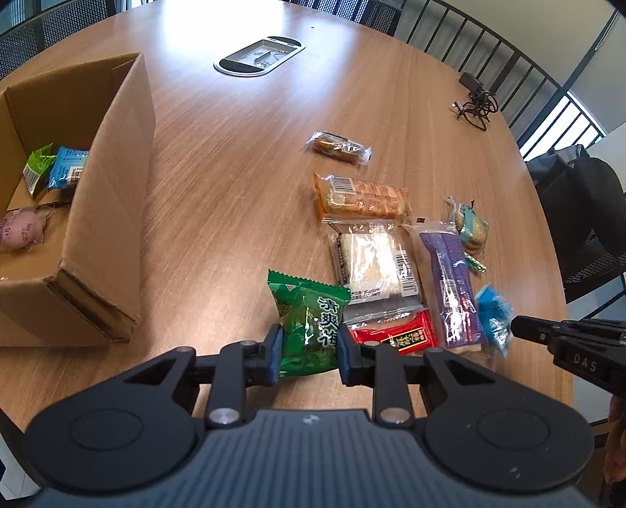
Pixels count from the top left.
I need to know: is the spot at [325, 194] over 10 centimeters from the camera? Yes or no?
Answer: yes
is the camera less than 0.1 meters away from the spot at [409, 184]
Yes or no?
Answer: no
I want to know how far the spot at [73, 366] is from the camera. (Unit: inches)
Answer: 5 inches
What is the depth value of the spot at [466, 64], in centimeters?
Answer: 126 centimeters
